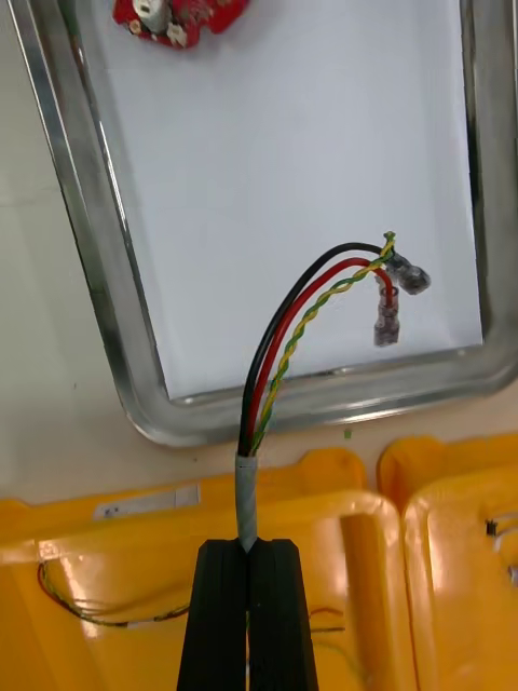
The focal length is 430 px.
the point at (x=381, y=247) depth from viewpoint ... 26.3 cm.
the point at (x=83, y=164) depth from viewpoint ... 23.4 cm.
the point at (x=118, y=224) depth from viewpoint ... 26.0 cm.
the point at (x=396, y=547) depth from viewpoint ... 24.7 cm.
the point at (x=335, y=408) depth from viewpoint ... 26.5 cm.
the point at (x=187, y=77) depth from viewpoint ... 24.2 cm.
